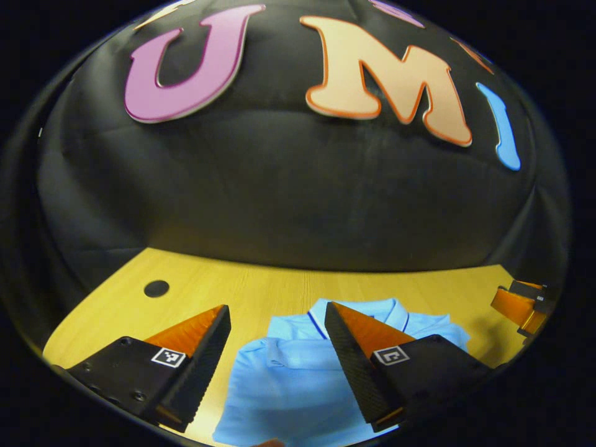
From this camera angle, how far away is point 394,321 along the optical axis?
234 mm

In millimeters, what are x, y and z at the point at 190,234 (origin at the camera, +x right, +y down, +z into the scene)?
(-210, 24, 349)

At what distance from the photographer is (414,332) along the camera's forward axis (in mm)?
214

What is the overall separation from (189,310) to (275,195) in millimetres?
251

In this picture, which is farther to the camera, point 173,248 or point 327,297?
point 173,248

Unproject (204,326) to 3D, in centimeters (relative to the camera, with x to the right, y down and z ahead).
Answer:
(-5.5, 7.2, 9.6)

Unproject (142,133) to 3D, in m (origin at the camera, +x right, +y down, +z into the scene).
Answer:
(-0.269, -0.187, 0.234)

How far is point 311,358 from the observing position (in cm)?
18.8

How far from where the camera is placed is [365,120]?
0.781ft

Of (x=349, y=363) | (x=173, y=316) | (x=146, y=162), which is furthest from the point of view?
(x=146, y=162)

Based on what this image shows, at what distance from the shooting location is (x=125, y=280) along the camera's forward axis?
27.0cm

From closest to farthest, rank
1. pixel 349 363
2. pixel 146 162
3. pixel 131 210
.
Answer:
1. pixel 349 363
2. pixel 146 162
3. pixel 131 210

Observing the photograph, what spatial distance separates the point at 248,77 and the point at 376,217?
0.321 m

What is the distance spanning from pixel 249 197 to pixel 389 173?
0.742 ft

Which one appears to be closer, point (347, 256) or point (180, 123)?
point (180, 123)

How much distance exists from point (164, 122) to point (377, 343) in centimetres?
39.8

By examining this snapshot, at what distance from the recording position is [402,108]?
0.222 metres

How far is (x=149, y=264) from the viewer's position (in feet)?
1.098

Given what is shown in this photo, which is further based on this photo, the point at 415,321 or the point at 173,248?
the point at 173,248

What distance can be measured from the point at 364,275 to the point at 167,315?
1.202 feet

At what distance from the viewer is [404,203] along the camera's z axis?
0.973 ft

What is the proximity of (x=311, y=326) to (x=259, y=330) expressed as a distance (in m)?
0.073

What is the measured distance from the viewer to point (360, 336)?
91 millimetres
